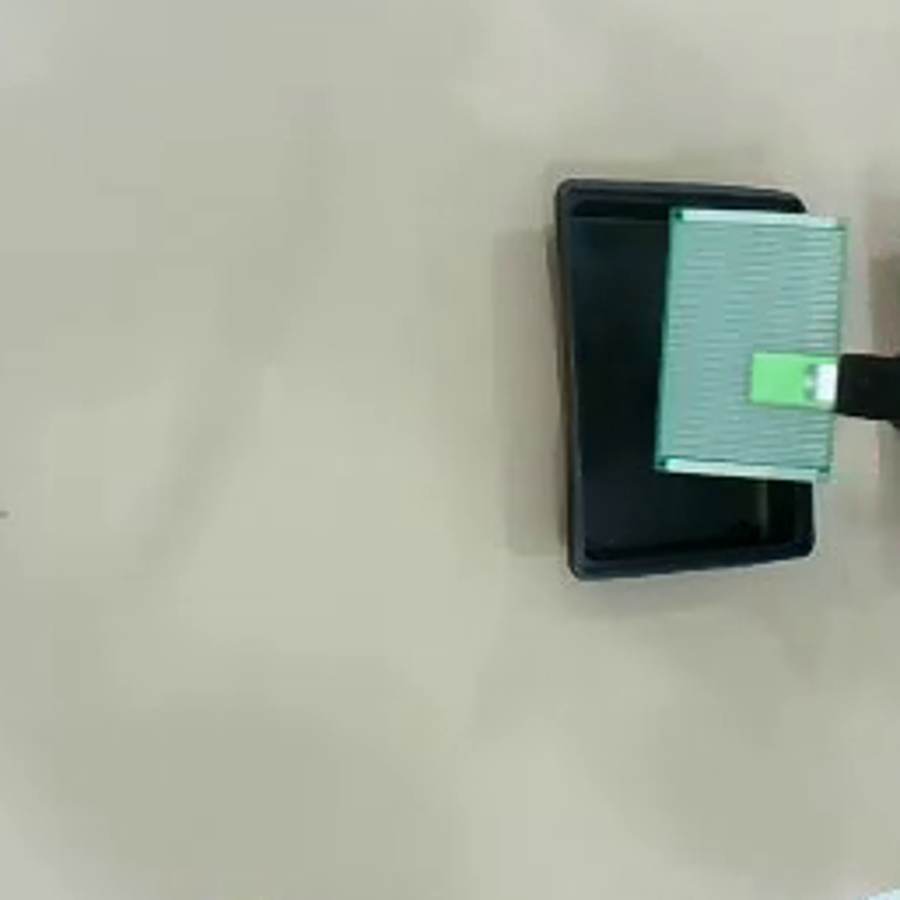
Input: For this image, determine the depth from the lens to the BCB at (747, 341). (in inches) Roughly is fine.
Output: 22 in.
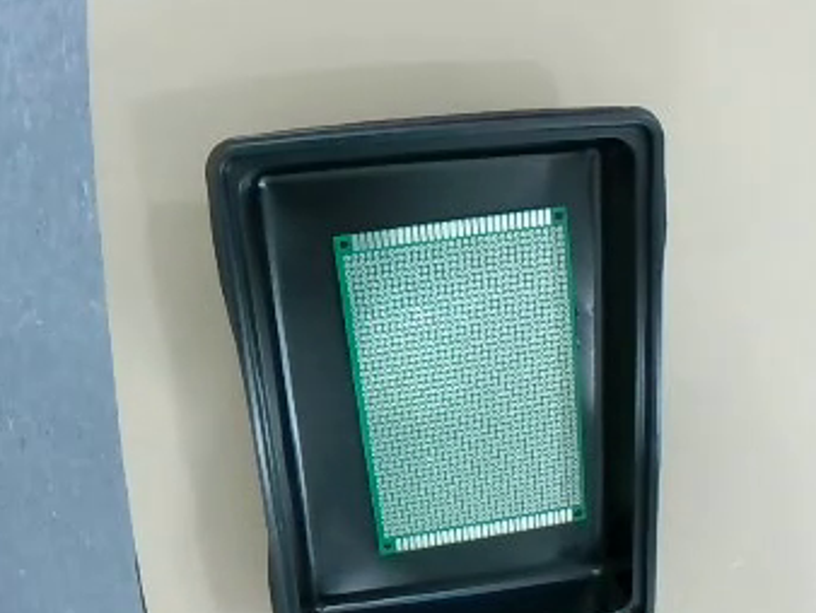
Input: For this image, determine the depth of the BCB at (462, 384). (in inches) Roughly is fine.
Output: 12 in.
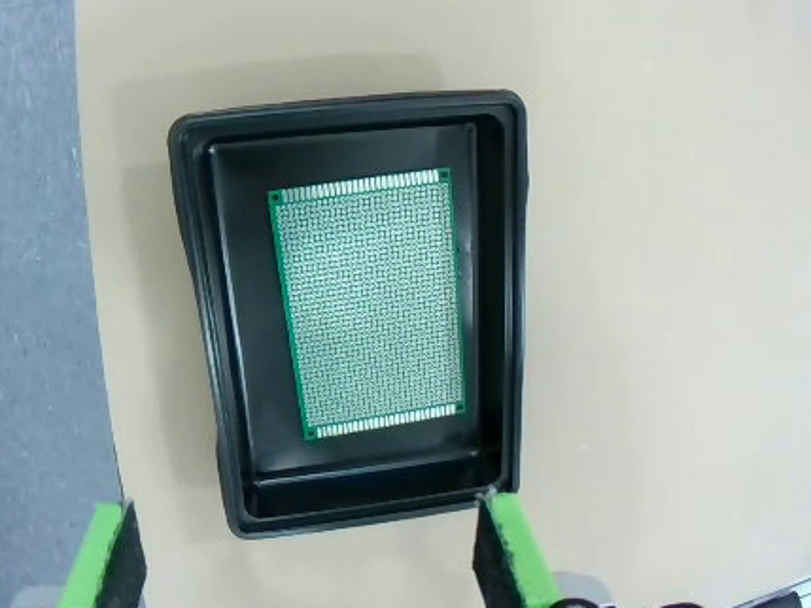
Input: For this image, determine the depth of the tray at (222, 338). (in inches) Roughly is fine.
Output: 11 in.
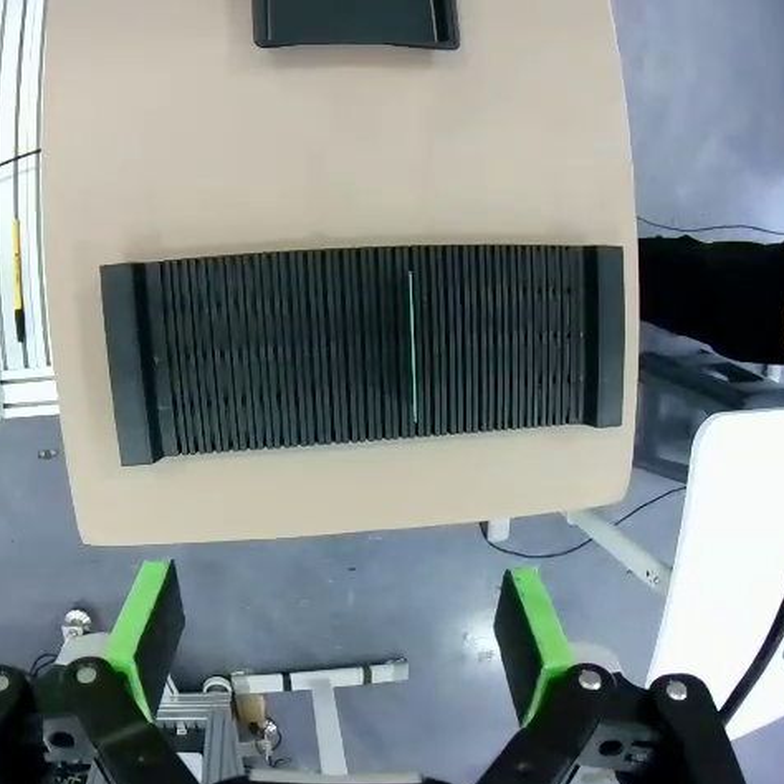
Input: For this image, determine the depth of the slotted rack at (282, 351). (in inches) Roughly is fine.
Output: 21 in.
